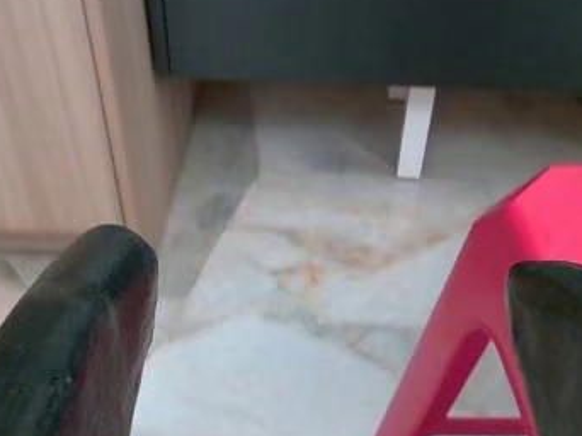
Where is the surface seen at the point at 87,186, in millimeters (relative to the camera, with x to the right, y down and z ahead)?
(-234, -36, 792)

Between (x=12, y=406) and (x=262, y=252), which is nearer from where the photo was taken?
(x=12, y=406)

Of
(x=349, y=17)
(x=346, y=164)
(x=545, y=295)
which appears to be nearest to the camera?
(x=545, y=295)

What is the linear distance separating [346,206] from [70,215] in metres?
0.402

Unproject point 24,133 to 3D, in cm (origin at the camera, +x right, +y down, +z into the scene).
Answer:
(-28.9, -9.1, 74.6)

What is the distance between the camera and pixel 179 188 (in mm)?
1048

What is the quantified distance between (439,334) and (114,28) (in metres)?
0.457

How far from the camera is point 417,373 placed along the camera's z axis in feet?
1.668

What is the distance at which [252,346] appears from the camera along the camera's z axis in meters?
0.831

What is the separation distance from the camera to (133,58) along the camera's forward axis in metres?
0.780

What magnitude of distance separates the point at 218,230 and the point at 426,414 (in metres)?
0.542

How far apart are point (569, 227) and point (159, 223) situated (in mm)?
667

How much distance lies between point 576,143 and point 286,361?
66.0 cm

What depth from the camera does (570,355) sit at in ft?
0.272

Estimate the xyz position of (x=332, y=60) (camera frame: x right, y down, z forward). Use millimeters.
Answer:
(50, -195, 860)

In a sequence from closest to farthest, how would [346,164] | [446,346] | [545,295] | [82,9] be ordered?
[545,295]
[446,346]
[82,9]
[346,164]

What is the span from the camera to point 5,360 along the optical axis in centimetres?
6.5

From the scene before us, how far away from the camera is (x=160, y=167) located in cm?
93.6

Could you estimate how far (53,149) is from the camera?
759 millimetres

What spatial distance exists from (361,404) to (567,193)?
1.510ft

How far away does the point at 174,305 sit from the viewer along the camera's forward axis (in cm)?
87.5

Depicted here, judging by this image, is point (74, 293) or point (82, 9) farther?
point (82, 9)

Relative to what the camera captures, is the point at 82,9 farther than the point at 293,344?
No
